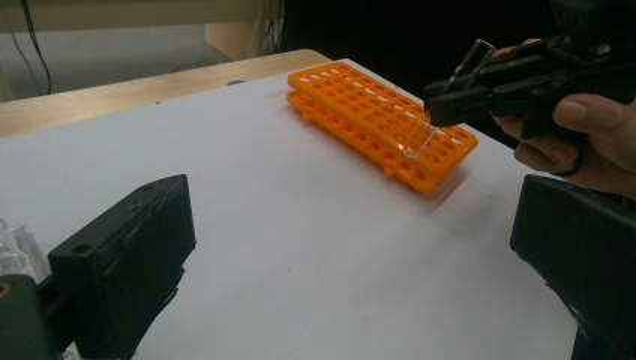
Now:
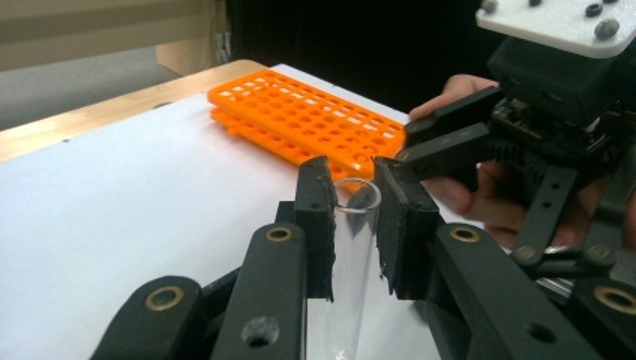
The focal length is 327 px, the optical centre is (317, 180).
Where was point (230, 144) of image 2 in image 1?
[302, 128]
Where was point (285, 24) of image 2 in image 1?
[339, 19]
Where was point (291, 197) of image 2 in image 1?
[360, 185]
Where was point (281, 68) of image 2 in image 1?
[349, 62]
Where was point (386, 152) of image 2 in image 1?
[454, 156]
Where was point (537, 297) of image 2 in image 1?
on the gripper
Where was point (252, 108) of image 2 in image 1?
[330, 97]
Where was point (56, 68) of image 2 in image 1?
[110, 33]
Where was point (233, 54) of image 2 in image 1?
[282, 42]
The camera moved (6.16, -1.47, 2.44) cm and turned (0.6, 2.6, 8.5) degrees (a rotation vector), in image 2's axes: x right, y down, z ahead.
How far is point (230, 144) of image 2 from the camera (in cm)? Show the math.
In image 1: (302, 128)
Lens distortion: small
Corrected for the turn = (302, 128) rotated by (-0.6, -2.6, -8.5) degrees = (280, 135)
Shift in x = 280 - 230 = 50 px
Pixels from centre = 280 - 317 = -37 px
Depth = (focal length * move right - pixels from centre * move ahead) / shift = (327 * 6.16 - (-37) * 2.44) / 50 = (2014.32 - (-90.28)) / 50 = 2104.6 / 50 = 42.1 cm
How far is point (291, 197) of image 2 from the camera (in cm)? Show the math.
In image 1: (360, 185)
Lens distortion: small
Corrected for the turn = (360, 185) rotated by (-0.6, -2.6, -8.5) degrees = (346, 183)
Shift in x = 346 - 291 = 55 px
Pixels from centre = 346 - 317 = 29 px
Depth = (focal length * move right - pixels from centre * move ahead) / shift = (327 * 6.16 - 29 * 2.44) / 55 = (2014.32 - 70.76) / 55 = 1943.56 / 55 = 35.3 cm
